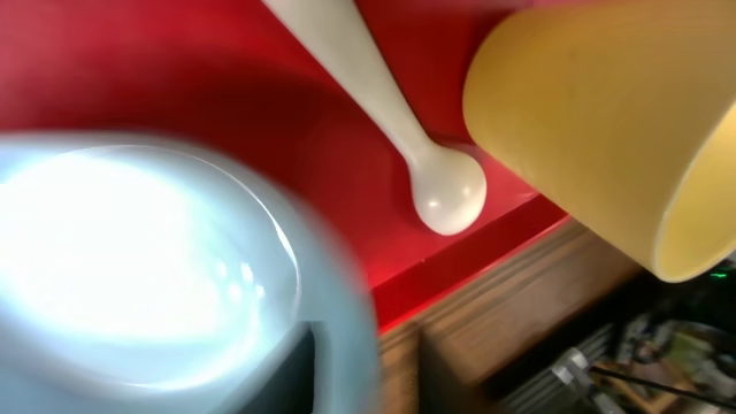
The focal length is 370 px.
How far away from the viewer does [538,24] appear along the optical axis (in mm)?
110

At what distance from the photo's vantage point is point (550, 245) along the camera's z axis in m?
0.23

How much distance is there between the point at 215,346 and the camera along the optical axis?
130mm

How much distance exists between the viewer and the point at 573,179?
97mm

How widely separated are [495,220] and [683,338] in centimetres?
28.7

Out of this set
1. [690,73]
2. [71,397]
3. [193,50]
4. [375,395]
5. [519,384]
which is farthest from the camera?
[519,384]

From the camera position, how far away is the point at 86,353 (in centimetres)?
11.5

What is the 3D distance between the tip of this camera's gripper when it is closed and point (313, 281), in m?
0.05

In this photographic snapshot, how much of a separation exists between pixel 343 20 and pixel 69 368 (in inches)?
5.27

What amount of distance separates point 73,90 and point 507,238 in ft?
0.57

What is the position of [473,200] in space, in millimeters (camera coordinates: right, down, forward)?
(44, -3, 156)

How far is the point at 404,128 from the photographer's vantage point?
132mm

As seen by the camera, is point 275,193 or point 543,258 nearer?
point 275,193

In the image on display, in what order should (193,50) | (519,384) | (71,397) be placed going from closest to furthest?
(193,50)
(71,397)
(519,384)

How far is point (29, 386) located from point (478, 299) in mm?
202

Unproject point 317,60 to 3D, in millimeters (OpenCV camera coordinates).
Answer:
(-15, -44, 110)

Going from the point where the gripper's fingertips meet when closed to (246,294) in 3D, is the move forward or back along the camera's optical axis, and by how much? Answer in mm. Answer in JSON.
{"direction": "forward", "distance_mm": 34}

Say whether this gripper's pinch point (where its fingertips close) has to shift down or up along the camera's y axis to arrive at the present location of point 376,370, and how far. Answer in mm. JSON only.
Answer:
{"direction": "down", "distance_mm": 57}

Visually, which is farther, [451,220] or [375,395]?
[375,395]

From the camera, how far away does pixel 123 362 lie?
12.0 cm

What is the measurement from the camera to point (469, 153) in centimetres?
15.7

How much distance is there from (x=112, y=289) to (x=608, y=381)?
15.48 inches

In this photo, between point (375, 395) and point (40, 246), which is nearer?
point (40, 246)

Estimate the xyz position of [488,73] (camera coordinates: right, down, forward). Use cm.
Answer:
(3.9, -4.5, 12.3)

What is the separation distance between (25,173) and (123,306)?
0.149 ft

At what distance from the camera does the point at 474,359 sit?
259 millimetres

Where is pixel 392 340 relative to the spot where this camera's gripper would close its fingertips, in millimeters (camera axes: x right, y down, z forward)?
(14, 39, 109)
